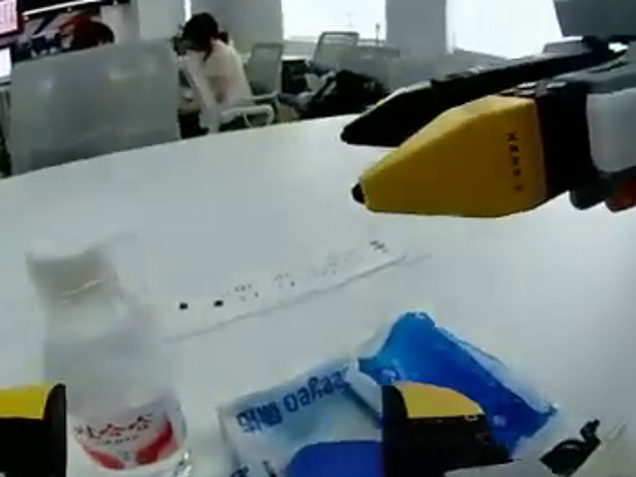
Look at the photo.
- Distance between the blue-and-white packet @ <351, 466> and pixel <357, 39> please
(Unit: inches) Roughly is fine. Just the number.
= 135
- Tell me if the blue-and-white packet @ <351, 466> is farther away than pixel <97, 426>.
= Yes
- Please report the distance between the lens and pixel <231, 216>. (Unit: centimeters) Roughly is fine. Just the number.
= 53
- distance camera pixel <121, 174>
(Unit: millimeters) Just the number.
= 662
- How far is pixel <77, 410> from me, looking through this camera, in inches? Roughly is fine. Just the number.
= 5
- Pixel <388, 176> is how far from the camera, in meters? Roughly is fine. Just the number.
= 0.10
